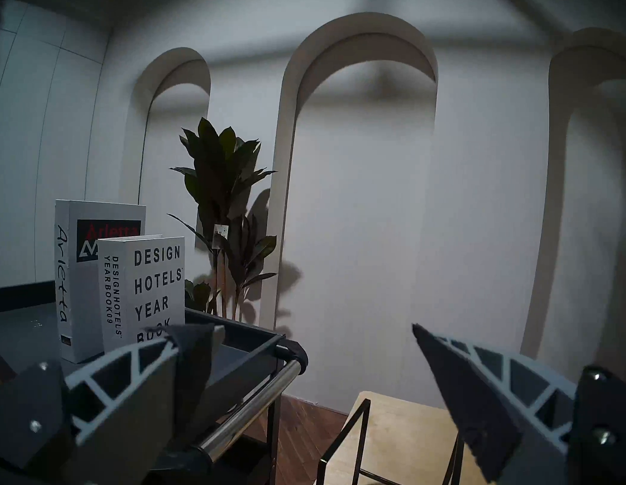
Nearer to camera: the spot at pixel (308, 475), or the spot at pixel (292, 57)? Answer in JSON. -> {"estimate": "spot at pixel (308, 475)"}
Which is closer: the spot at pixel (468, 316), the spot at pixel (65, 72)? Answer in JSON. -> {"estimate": "spot at pixel (468, 316)"}
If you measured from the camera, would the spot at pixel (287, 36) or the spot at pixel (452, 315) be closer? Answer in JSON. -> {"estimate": "spot at pixel (452, 315)"}
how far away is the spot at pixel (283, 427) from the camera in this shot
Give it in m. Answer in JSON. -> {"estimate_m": 1.4}
